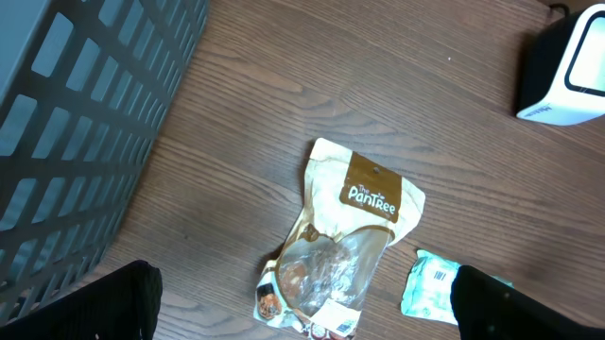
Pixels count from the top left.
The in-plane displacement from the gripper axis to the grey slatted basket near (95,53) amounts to 11.0cm to the left and 5.8cm up.
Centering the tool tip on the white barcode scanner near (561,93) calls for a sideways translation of 30.1cm to the right.
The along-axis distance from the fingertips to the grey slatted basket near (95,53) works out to 10.1cm.
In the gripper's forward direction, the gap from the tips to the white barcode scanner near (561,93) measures 28.8cm.
